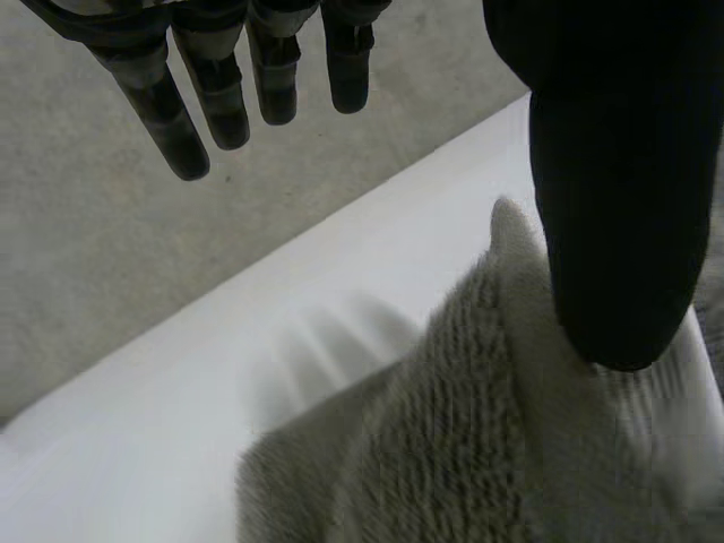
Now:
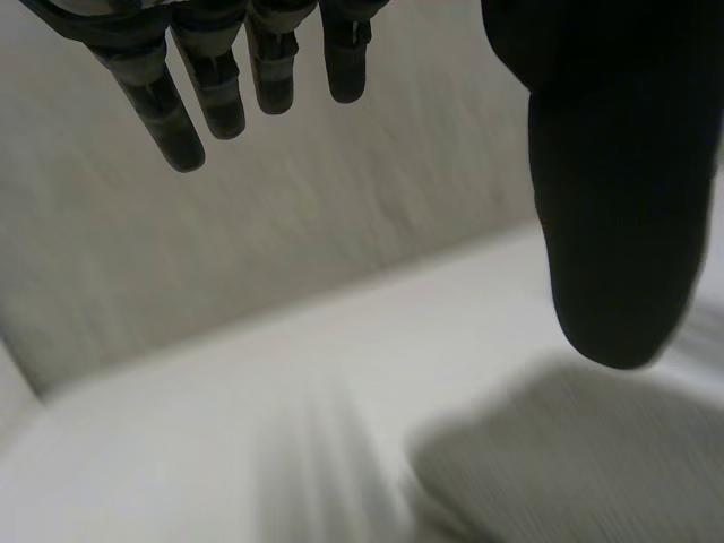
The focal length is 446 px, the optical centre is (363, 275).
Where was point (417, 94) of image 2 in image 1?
out of view
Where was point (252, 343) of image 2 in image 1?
[263, 275]
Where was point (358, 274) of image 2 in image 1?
[368, 169]
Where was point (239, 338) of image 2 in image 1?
[242, 279]
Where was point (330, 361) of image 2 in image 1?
[385, 246]
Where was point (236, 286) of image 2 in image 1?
[221, 216]
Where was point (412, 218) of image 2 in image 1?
[416, 85]
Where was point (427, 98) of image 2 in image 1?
out of view
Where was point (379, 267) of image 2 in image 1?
[391, 156]
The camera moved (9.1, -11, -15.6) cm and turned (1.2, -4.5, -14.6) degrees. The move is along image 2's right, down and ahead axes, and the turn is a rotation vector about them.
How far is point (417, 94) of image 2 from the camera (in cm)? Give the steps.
Match in image 1: out of view, so can't triangulate
Depth ≈ 66.6 cm
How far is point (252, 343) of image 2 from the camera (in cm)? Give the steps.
Match in image 1: (263, 275)
Lens distortion: small
With the camera's turn undone = (263, 275) rotated by (-1.2, 4.5, 14.6) degrees = (301, 264)
Parallax in y = 264 − 343 = -79 px
Pixels from centre = 264 − 275 = -11 px
Depth = (focal length × move down − pixels from centre × move ahead) / parallax = (446 × (-11) − (-11) × (-15.6)) / (-79) = (-4906 − 171.6) / (-79) = -5077.6 / (-79) = 64.3 cm
